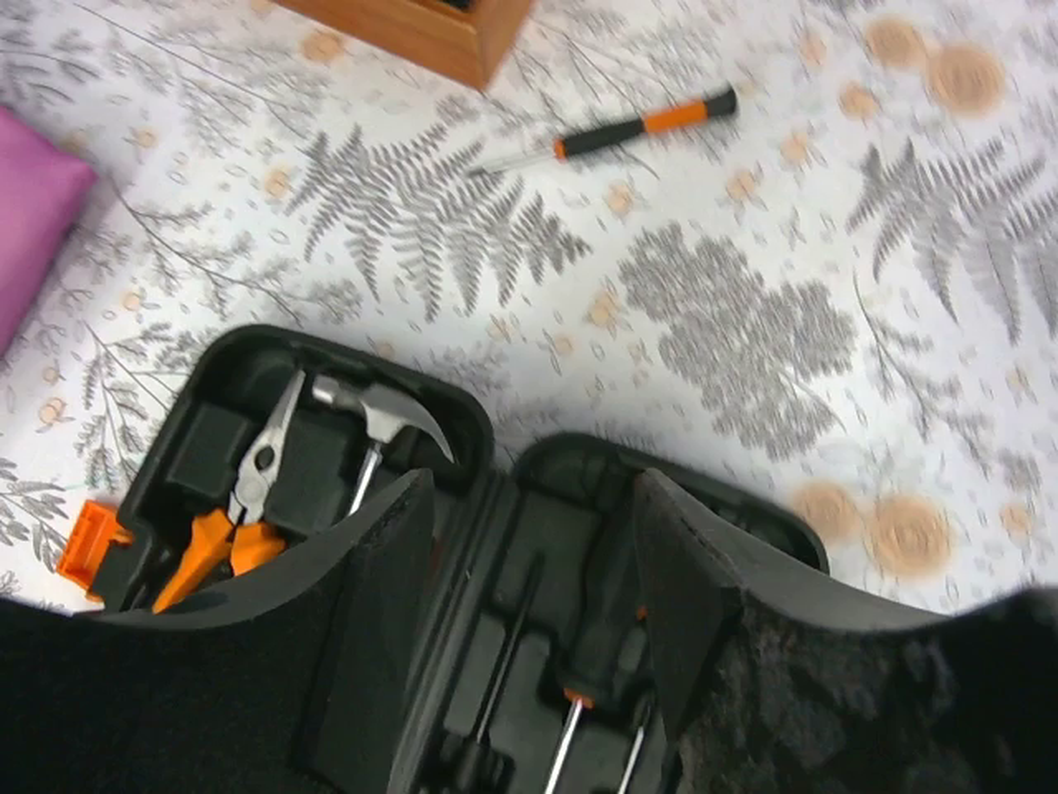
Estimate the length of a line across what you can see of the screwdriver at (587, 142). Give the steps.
True size ≈ 13.7 cm
Opposite edges: (474, 176), (736, 99)
Size in the image = √((736 − 474)² + (176 − 99)²) = 273 px
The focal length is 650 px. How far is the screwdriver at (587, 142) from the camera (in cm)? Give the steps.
Distance = focal length × true size / size in the image = 650 × 13.7 / 273 = 32.6 cm
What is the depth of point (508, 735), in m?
0.272
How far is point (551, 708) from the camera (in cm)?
27.3
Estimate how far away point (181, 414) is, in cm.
28.7
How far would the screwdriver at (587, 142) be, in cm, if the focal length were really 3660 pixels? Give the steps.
Distance = focal length × true size / size in the image = 3660 × 13.7 / 273 = 183.7 cm
